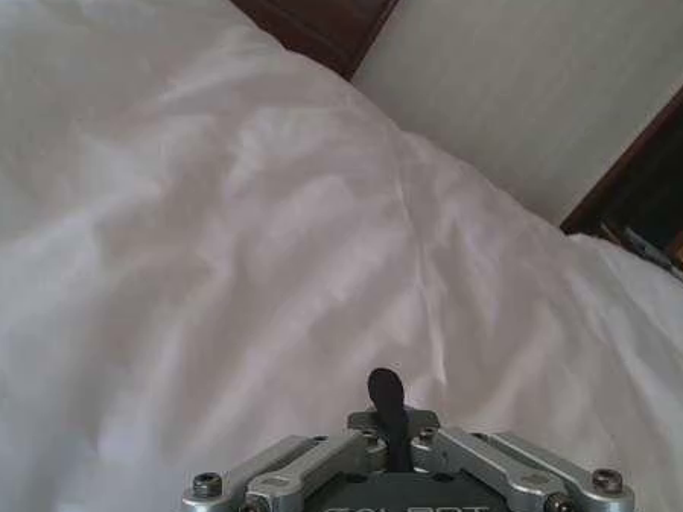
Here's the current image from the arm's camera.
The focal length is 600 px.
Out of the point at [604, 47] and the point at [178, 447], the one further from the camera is the point at [604, 47].
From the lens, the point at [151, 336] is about 0.33 metres away.
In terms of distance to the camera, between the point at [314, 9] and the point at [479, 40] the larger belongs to the point at [479, 40].
